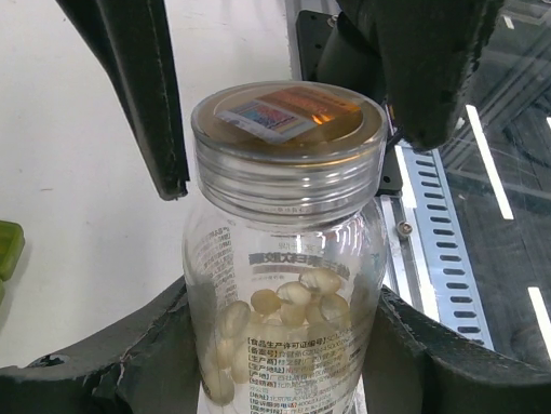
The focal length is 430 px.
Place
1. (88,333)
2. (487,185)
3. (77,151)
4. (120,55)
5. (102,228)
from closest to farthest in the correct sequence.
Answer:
(120,55) → (88,333) → (102,228) → (77,151) → (487,185)

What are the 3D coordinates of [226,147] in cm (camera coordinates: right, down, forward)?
(-0.8, -1.0, 7.4)

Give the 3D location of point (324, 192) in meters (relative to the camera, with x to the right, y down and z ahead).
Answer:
(0.009, -0.002, 0.076)

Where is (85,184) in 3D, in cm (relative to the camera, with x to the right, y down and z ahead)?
(-12.0, -1.4, 27.0)

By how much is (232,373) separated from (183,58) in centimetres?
29.8

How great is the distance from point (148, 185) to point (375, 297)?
8.33 inches

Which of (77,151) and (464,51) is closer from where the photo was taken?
(464,51)

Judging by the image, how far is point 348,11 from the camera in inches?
10.72

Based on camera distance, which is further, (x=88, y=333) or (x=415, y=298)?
(x=415, y=298)

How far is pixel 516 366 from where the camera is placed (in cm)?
7.0

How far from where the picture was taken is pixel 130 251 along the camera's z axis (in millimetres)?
254

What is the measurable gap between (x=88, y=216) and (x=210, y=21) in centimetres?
21.3

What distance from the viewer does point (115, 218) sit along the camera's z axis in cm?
26.3

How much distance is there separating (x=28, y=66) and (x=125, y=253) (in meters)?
0.162

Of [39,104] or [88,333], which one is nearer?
[88,333]

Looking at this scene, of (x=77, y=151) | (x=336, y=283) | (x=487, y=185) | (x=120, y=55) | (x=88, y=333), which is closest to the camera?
(x=120, y=55)

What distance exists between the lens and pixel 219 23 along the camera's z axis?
38.0cm

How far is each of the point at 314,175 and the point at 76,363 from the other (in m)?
0.052

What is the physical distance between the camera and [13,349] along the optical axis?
8.37 inches

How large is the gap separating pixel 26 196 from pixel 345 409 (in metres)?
0.229

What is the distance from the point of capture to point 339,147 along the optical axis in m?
0.073

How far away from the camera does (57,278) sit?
236mm

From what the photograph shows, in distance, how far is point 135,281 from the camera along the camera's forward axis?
246 mm
